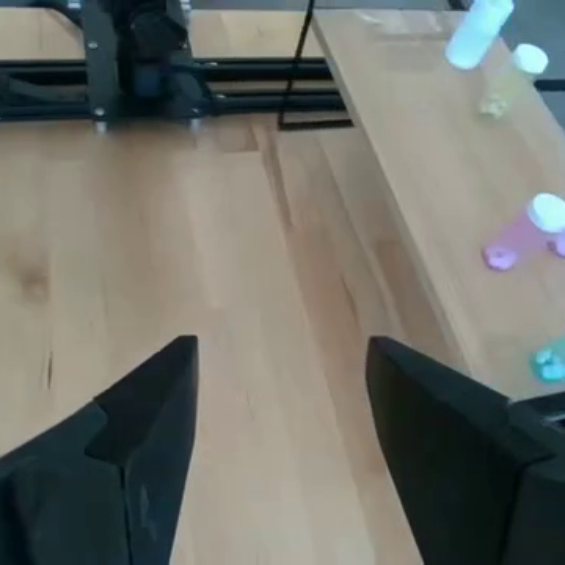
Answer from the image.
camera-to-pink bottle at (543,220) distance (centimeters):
32.2
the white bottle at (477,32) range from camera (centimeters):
45.0
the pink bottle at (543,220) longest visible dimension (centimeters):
6.6
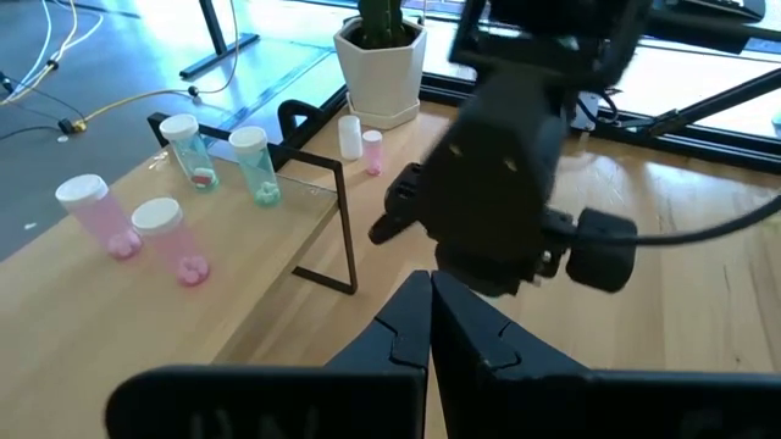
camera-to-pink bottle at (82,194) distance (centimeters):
25.5
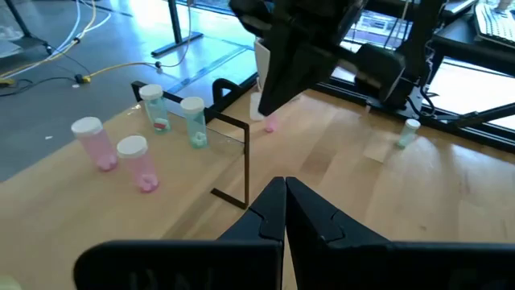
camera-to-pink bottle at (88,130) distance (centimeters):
26.8
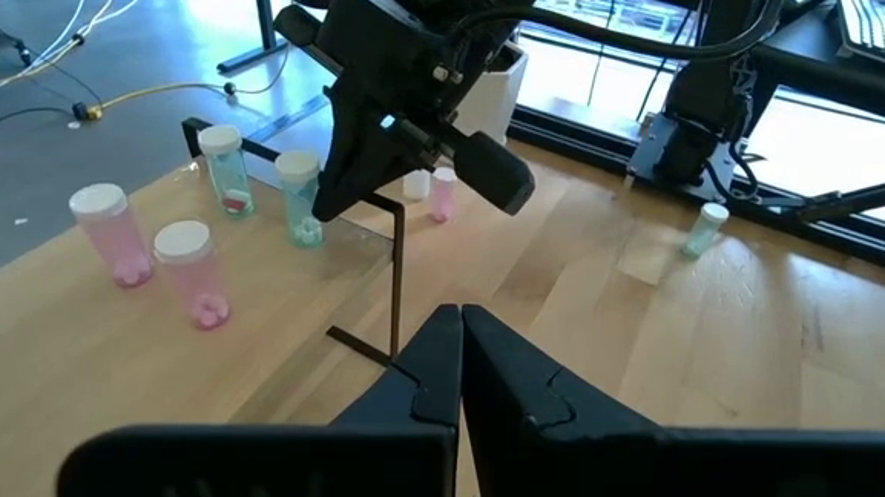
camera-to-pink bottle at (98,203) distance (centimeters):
27.2
